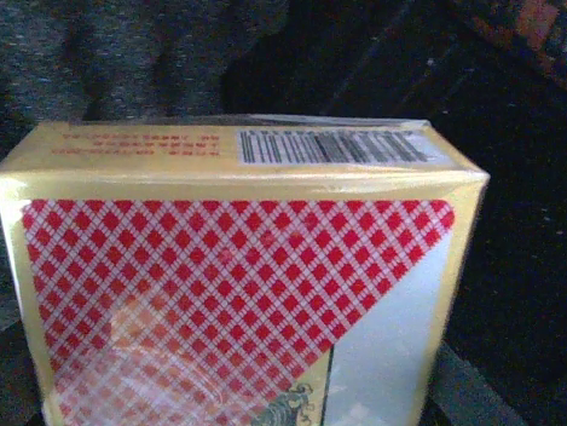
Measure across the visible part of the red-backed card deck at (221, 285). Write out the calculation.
Real size ≈ 6.2 cm
Opposite edges: (15, 285), (456, 285)
Size in the image = 456 − 15 = 441 px
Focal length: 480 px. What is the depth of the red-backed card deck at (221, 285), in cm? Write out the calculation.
Distance from the camera = focal length × real size ÷ size in the image = 480 × 6.2 ÷ 441 = 6.7 cm
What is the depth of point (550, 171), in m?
0.11
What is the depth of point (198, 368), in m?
0.07
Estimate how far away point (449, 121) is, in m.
0.13
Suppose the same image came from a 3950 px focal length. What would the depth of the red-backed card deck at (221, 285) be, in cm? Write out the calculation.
Distance from the camera = focal length × real size ÷ size in the image = 3950 × 6.2 ÷ 441 = 55.5 cm
